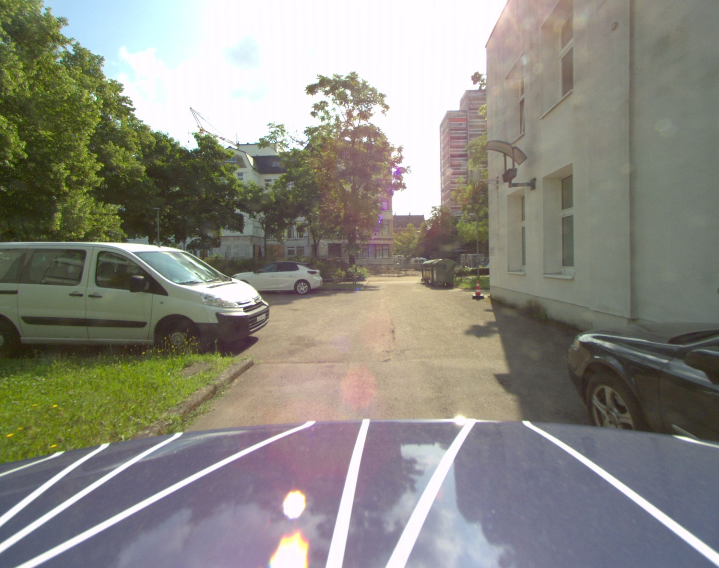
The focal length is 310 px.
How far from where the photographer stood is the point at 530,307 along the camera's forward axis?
26.4 ft

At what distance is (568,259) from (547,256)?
1.65 metres

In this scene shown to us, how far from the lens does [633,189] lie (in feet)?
14.9

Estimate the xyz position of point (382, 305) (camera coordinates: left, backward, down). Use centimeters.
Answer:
(-87, -1156, 77)

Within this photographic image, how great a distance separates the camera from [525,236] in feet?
26.8

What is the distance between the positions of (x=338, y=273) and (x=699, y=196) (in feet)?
65.8

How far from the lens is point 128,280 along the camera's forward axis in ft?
15.7

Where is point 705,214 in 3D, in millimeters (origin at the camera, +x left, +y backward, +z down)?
(-3986, -3457, -803)

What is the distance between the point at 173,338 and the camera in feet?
15.8

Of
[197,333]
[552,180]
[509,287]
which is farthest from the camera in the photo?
[509,287]

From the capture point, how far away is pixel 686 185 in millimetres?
3638

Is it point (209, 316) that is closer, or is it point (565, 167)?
point (209, 316)

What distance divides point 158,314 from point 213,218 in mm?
16337

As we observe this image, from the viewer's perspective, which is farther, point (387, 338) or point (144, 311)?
point (387, 338)

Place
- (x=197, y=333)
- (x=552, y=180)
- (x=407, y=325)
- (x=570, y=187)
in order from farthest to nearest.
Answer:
(x=407, y=325) > (x=552, y=180) > (x=570, y=187) > (x=197, y=333)

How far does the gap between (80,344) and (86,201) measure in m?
11.6

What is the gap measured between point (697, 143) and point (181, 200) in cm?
2360

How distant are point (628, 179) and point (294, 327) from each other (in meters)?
7.11

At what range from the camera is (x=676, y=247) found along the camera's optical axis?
12.6 ft

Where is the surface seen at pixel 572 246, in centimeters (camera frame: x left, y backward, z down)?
(-427, -612, -75)

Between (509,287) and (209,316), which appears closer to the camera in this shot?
(209,316)

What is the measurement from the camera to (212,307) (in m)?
5.01

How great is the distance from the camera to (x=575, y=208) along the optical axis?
19.5 feet
